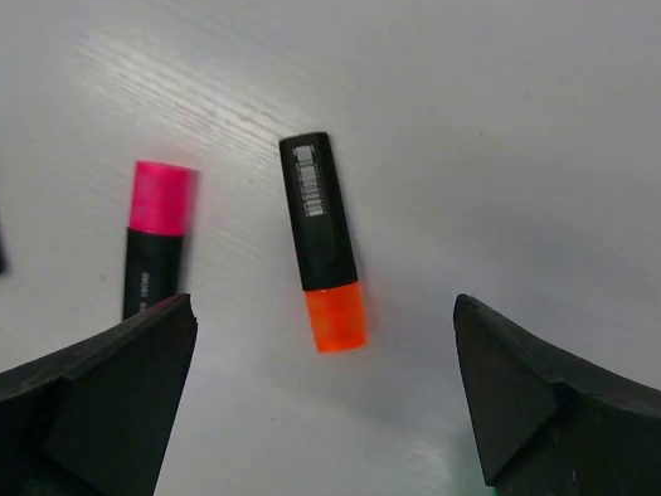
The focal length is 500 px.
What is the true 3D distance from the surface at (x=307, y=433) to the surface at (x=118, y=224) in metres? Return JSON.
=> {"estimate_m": 0.146}
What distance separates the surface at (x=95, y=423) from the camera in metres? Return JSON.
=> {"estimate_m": 0.091}
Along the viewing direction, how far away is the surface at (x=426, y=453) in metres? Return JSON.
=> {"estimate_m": 0.262}
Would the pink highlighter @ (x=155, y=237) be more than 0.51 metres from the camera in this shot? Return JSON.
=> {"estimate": false}
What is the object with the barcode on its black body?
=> It looks like a highlighter with an orange end.
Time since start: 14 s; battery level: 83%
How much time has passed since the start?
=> 14 seconds.
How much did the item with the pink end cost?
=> I can't tell its price from the photo.
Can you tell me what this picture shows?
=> Two highlighters, one black and orange and one black and pink, lie on a pale surface, with dark gripper fingers at the lower left and right.
